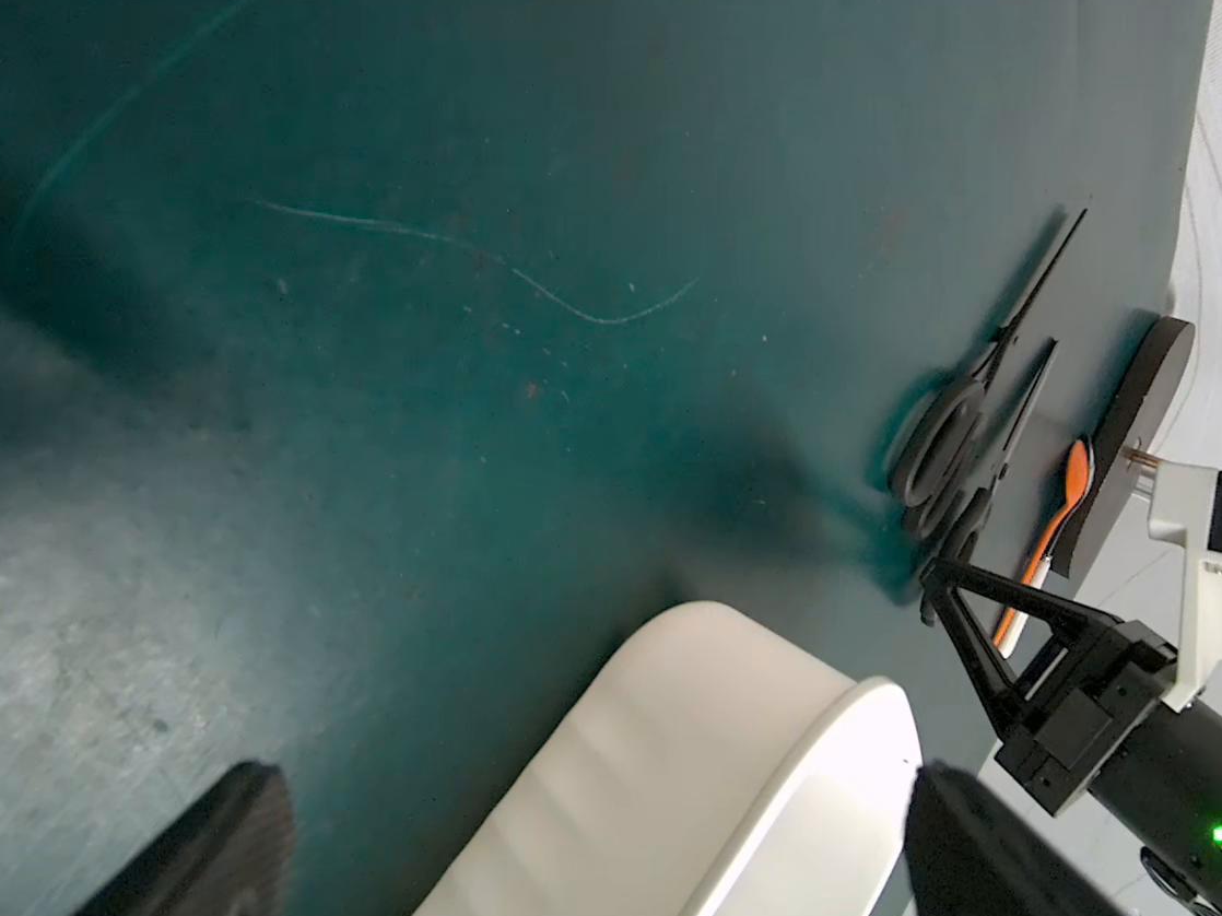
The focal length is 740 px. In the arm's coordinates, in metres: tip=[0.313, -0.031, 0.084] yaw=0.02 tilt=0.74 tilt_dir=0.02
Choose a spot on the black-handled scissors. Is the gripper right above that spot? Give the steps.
Black-handled scissors: pixel (936, 455)
Spot straight below the gripper: (350, 539)
Offset right in the image: about 0.260 m
Offset up in the image: about -0.083 m (measured parallel to the ground, though from here the point appears above the landing spot)
Image right, in the arm's axes = (cos(yaw), sin(yaw)) = (cos(0.02), sin(0.02)) = (1.000, 0.020)
Image up, in the arm's axes = (-sin(yaw), cos(yaw)) = (-0.020, 1.000)
Move = offset right * image right + offset up * image up = 0.260 * (1.000, 0.020) + (-0.083) * (-0.020, 1.000) = (0.262, -0.078) m
New position = tip + move = (0.313, -0.031) + (0.262, -0.078) = (0.575, -0.109) m
Distance to move = sqrt(0.262^2 + (-0.078)^2) = 0.273 m
Lined up (within 0.02 m)? 0.273 >= 0.02, so no
